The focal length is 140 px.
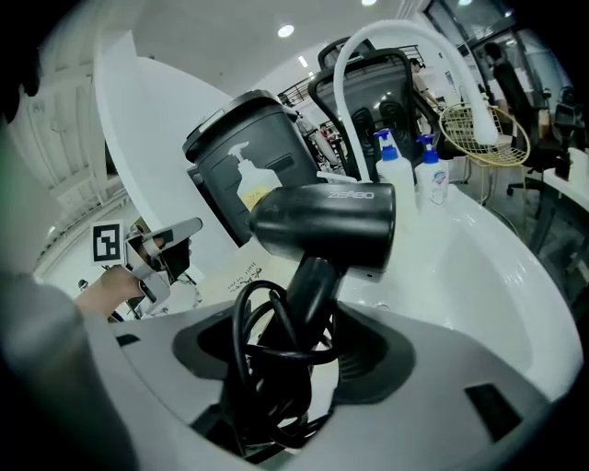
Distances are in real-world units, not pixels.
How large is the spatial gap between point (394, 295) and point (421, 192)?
0.813 feet

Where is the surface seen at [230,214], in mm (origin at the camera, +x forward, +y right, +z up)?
(681, -335, 97)

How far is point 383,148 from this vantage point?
206 millimetres

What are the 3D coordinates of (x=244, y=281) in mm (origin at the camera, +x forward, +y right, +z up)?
(366, -142, -133)

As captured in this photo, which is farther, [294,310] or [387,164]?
[387,164]

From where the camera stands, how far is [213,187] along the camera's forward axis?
61.6 cm

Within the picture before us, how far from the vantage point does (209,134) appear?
0.455 metres

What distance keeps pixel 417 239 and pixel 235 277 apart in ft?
1.565

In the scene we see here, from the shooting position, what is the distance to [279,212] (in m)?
0.112

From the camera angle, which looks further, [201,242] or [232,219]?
[232,219]

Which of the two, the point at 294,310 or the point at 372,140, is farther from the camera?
the point at 372,140

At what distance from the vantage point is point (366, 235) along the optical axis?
0.083 metres

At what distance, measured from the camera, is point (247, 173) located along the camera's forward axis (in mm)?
300

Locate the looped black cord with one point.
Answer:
(254, 350)

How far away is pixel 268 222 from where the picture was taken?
0.375 ft

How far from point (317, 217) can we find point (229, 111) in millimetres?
591

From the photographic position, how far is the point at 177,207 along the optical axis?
474mm

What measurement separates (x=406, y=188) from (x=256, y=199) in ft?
1.019
